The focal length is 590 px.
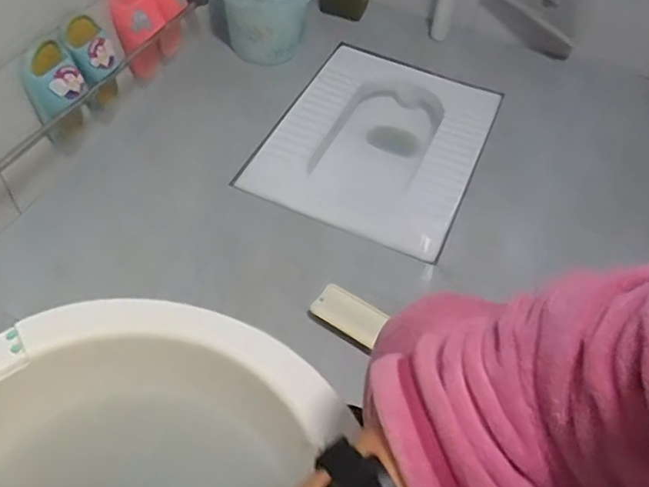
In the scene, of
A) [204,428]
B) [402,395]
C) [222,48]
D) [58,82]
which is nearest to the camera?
[402,395]

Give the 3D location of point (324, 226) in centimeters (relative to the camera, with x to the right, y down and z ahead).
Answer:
(0.1, -3.4, 112.0)

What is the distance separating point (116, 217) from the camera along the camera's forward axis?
109.2cm

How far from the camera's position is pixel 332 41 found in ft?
4.786

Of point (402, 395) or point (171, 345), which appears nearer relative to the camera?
point (402, 395)

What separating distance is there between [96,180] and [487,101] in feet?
3.002

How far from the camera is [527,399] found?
315mm

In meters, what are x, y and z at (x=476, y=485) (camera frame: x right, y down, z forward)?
(0.081, 0.128, 0.318)

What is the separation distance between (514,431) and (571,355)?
53mm

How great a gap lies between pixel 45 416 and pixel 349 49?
1073 mm

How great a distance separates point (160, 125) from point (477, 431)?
108.9 centimetres

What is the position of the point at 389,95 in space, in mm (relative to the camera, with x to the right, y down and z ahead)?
(160, -364, 1415)

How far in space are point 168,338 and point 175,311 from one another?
38 mm

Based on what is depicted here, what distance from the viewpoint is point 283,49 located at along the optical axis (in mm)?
1382

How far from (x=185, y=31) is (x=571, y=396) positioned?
1241 millimetres

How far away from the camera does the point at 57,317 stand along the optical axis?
0.714 meters

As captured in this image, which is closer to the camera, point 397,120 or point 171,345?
point 171,345

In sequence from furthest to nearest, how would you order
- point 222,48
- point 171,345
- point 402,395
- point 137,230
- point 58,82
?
1. point 222,48
2. point 137,230
3. point 58,82
4. point 171,345
5. point 402,395

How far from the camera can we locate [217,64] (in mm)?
1356

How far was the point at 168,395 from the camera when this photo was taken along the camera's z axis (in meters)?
0.769

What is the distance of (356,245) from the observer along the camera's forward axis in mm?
1090

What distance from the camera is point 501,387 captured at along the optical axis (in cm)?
32.4

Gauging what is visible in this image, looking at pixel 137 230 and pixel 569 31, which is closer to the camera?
pixel 137 230
